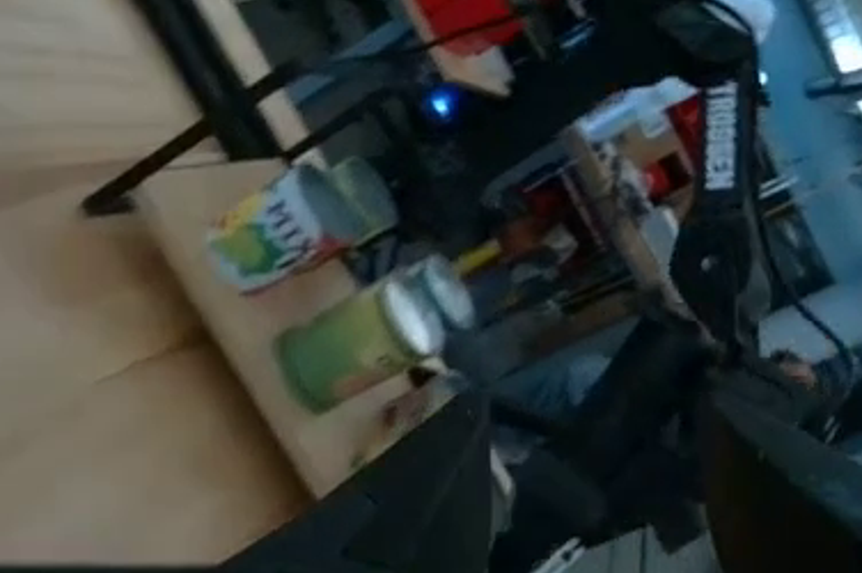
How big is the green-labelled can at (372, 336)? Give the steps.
Physical size ≈ 11.7 cm
Endpoints: (285, 380), (431, 307)
Apparent size = √((431 − 285)² + (380 − 307)²) = 163 px
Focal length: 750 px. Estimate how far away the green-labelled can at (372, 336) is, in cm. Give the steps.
Distance from the camera = focal length × physical size ÷ apparent size = 750 × 11.7 ÷ 163 = 53.8 cm
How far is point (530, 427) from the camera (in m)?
0.713
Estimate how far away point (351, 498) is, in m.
0.070
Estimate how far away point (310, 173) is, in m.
0.527
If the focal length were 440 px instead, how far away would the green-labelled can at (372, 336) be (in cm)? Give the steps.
Distance from the camera = focal length × physical size ÷ apparent size = 440 × 11.7 ÷ 163 = 31.6 cm
